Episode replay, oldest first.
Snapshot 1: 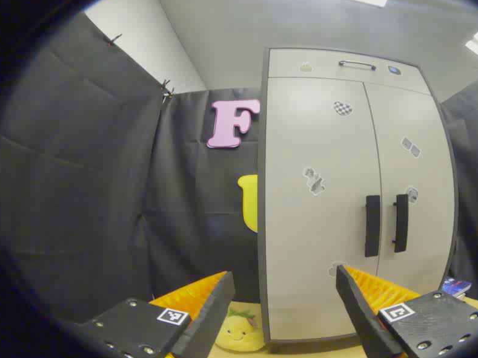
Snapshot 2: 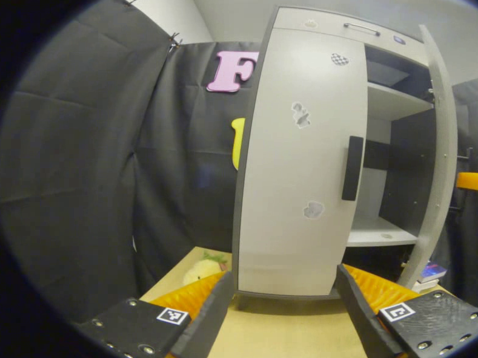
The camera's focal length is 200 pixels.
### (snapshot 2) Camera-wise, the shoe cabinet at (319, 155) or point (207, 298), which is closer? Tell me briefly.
I'd say point (207, 298).

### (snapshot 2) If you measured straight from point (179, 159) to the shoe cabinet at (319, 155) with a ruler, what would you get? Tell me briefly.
Looks like 0.797 metres.

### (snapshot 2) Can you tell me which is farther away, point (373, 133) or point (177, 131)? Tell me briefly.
Probably point (177, 131).

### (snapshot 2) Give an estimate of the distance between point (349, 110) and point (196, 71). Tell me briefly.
The distance is about 1.035 metres.

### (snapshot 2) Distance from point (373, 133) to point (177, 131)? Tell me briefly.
Straight line: 0.969 metres.

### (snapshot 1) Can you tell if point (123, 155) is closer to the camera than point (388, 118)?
Nope.

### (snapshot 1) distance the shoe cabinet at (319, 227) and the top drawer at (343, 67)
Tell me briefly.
Just about 0.532 metres.

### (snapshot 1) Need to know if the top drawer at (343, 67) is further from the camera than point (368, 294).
Yep.

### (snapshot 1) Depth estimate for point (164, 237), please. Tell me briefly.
That's 0.970 metres.

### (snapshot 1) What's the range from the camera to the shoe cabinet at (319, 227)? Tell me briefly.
I'd say 0.382 metres.

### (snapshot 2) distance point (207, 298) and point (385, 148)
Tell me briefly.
Best guess: 0.818 metres.

